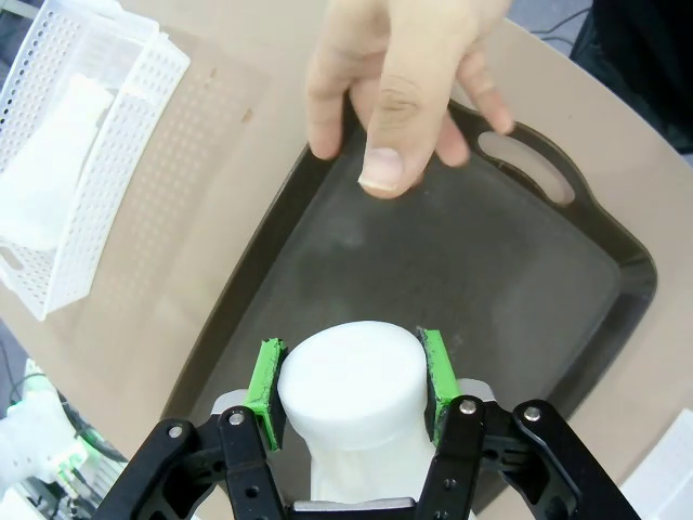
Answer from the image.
depth at the surface at column 250, row 294:
31.6 centimetres
range the surface at column 601, row 125 to the surface at column 625, row 255:
10.7 centimetres
camera depth of the surface at column 601, row 125:
25.7 centimetres
the surface at column 392, row 263 to the surface at column 639, row 144 dist:
23.8 centimetres
d(the surface at column 394, row 455, the surface at column 526, row 55):
30.1 centimetres
excess range of the surface at column 625, row 255 relative to the surface at column 394, row 455:
12.7 centimetres
